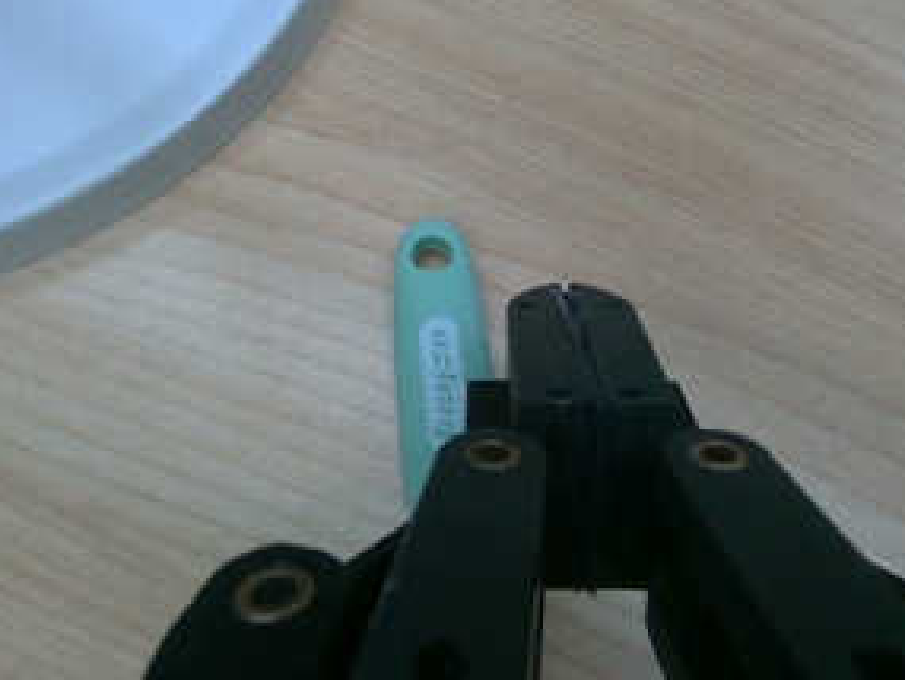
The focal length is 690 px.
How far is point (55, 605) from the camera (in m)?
0.114
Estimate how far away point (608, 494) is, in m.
0.078
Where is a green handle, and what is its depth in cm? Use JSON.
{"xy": [439, 347], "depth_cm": 12.3}
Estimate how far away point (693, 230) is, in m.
0.144
